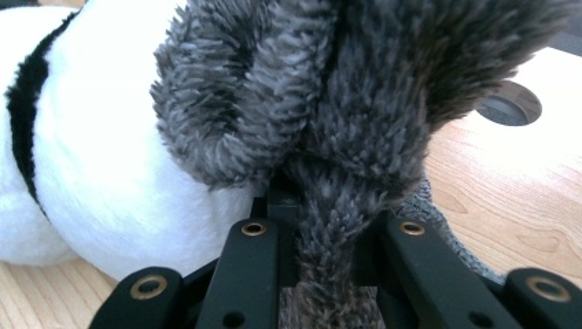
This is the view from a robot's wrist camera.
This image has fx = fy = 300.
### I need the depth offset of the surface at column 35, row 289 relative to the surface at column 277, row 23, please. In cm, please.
11

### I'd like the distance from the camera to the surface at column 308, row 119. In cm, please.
7

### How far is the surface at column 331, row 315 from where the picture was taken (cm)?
8

